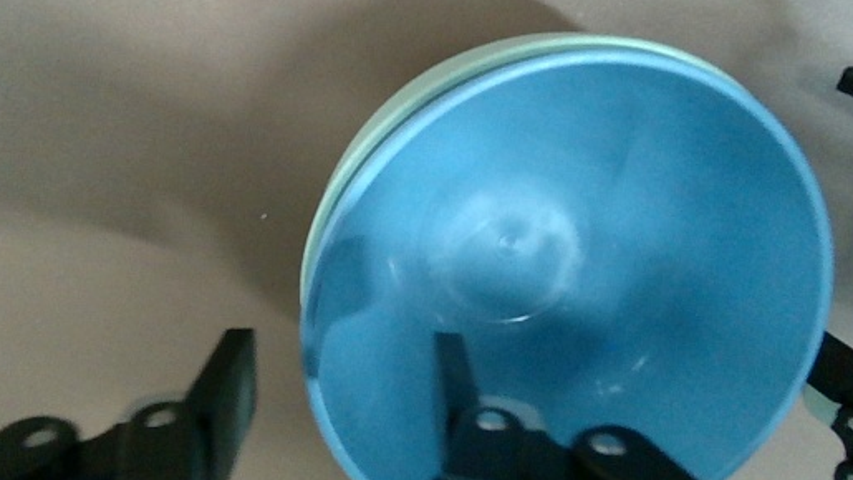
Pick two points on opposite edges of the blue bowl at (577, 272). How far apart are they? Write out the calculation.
Physical size ≈ 12.8 cm
Edges: (301, 298), (831, 239)
Apparent size = √((831 − 301)² + (298 − 239)²) = 533 px
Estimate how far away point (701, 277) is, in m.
0.184
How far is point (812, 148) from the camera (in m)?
0.223
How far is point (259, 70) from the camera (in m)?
0.193
